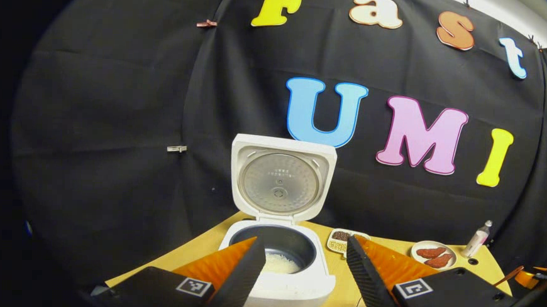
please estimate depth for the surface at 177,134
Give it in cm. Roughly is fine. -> Approx. 94 cm
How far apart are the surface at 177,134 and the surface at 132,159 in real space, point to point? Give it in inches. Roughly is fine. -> Approx. 11 in
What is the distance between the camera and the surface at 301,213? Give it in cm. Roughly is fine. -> Approx. 52 cm
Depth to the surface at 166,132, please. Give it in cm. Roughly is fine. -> Approx. 88 cm
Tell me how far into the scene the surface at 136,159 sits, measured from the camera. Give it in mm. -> Approx. 757 mm
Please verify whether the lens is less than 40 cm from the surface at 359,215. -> No
